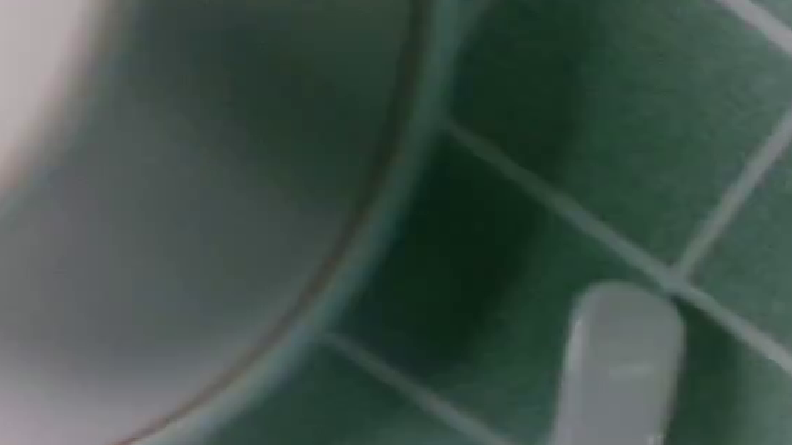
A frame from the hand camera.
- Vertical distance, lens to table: 18.6 cm.
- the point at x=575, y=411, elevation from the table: 0.0 cm.
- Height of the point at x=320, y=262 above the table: 1.8 cm.
